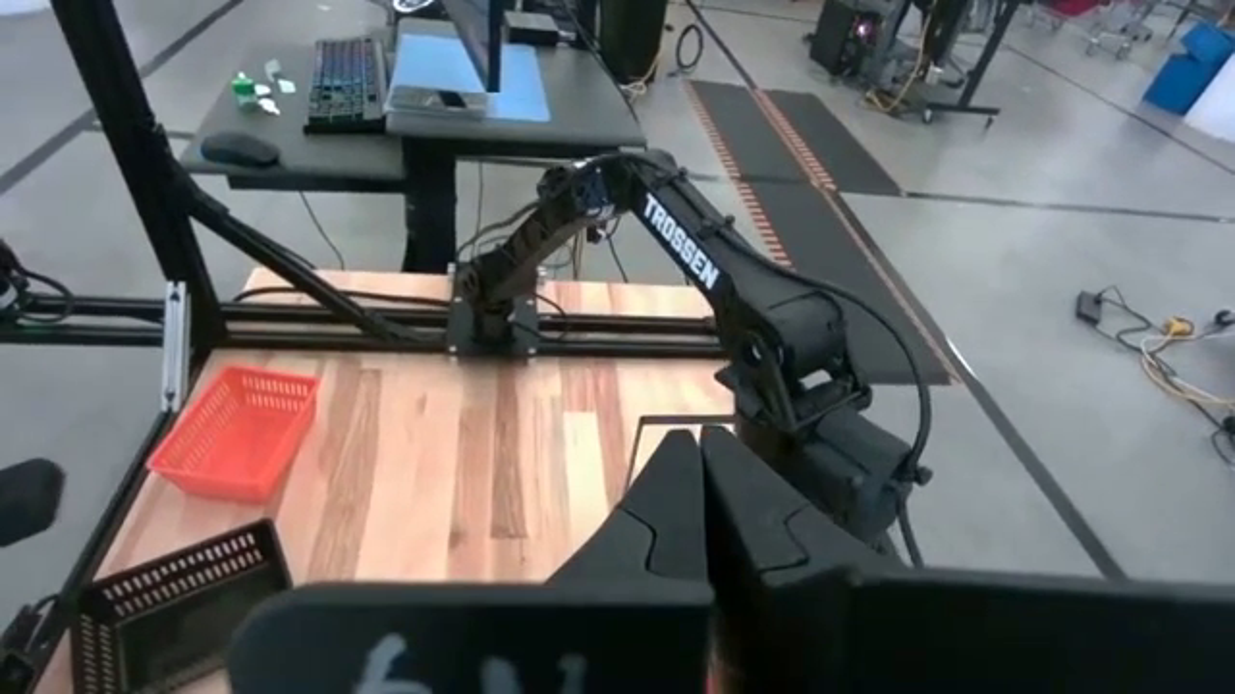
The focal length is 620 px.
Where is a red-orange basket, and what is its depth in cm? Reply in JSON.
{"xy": [224, 453], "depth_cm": 69.3}
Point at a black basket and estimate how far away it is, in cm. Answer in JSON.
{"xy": [161, 613], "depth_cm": 56.1}
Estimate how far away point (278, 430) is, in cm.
72.6
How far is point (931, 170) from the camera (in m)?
3.800
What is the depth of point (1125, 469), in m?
2.113
